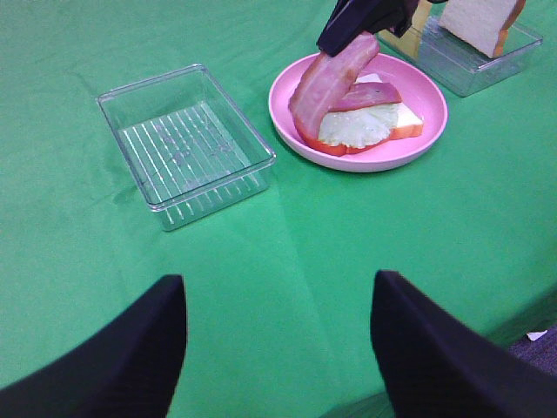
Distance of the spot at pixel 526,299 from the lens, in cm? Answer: 38.8 cm.
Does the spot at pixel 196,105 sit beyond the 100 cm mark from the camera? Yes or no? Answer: No.
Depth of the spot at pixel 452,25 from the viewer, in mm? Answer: 651 mm.
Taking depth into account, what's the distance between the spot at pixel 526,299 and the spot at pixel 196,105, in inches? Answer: 16.6 in.
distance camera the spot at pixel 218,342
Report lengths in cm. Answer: 35.8 cm.
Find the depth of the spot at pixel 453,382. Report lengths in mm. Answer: 73 mm.
